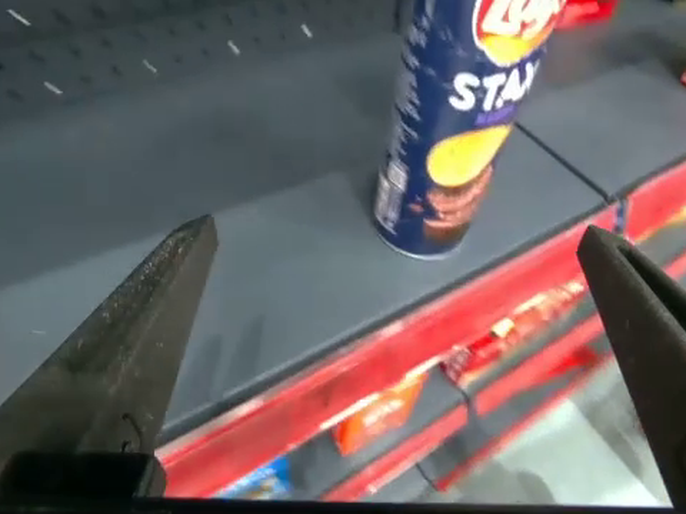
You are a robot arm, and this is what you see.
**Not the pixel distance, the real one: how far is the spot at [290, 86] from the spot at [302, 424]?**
About 27.8 centimeters

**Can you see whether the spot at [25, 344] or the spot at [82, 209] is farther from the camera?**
The spot at [82, 209]

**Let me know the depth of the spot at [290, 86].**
About 40.3 centimeters

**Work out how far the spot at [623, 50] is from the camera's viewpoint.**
About 46.0 centimeters

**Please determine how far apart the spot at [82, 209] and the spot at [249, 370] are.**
About 15.8 centimeters

